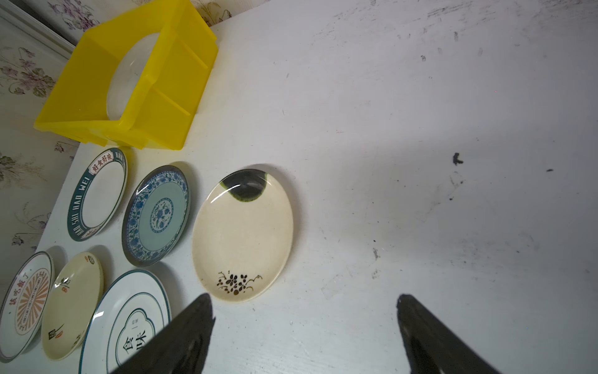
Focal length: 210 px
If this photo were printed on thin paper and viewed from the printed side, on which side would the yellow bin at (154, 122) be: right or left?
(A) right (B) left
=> (B)
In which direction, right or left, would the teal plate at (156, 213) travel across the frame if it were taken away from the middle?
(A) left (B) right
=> (A)
